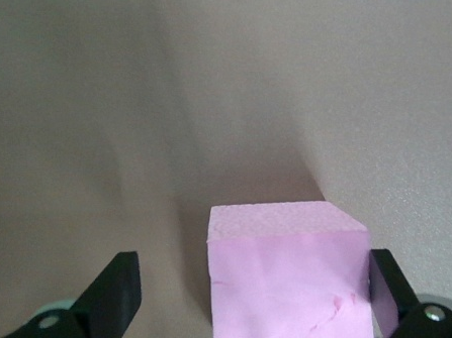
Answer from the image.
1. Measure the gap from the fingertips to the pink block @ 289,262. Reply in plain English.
The straight-line distance between the gripper tips and the pink block @ 289,262 is 2.6 centimeters.
